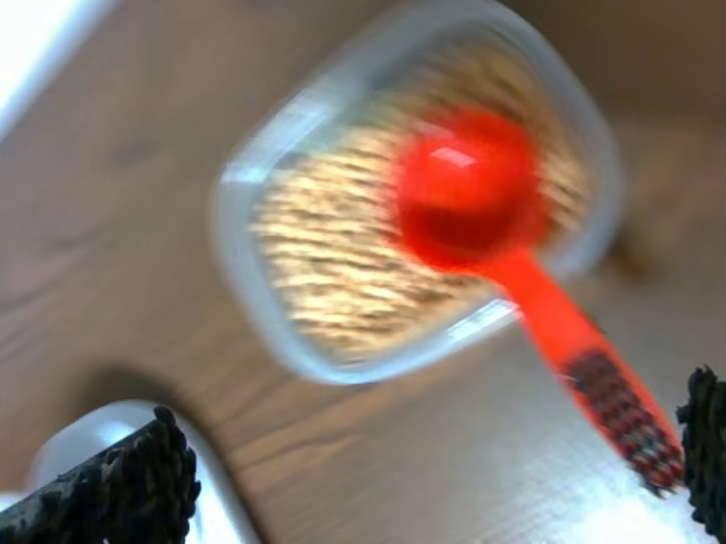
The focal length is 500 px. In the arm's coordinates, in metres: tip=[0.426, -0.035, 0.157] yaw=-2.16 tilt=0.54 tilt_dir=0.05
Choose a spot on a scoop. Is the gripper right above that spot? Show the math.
Scoop: pixel (470, 214)
Going straight down, the gripper lands at: (534, 332)
Error right in the picture ≈ -0.018 m
Error up in the picture ≈ 0.054 m
Picture right, in the arm's axes = (cos(yaw), sin(yaw)) = (cos(-2.16), sin(-2.16)) = (-0.556, -0.831)
Picture up, in the arm's axes = (-sin(yaw), cos(yaw)) = (0.831, -0.556)
Move = error right * picture right + error up * picture up = -0.018 * (-0.556, -0.831) + 0.054 * (0.831, -0.556) = (0.055, -0.015) m
New position = tip + move = (0.426, -0.035) + (0.055, -0.015) = (0.481, -0.050) m
Distance to move = sqrt(0.055^2 + (-0.015)^2) = 0.057 m
Lined up (within 0.02 m)? 0.057 >= 0.02, so no
